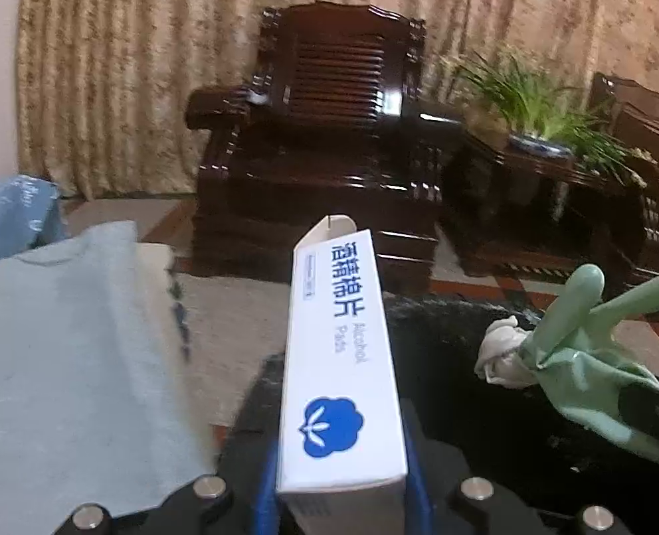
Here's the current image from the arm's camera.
| range to the spot at column 291, row 156 (feet) | 5 |
| measured depth of the spot at column 181, row 35 (feet) | 6 |
| the spot at column 112, row 105 depth (from camera) (feet) | 6 |
| camera proximity the spot at column 69, row 45 vs the spot at column 233, row 499 | spot at column 233, row 499 |
| the spot at column 530, row 200 depth estimate (feet) | 7 |
| lens-to-spot at column 489, row 253 distance (feet) | 5 |
